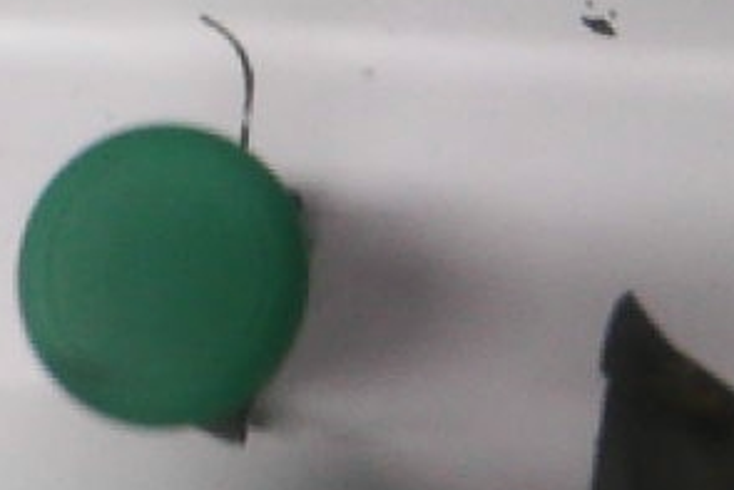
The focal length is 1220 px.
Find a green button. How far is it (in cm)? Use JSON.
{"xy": [165, 249], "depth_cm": 15.7}
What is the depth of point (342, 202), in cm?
23.1
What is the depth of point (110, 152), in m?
0.161
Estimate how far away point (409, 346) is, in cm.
22.3
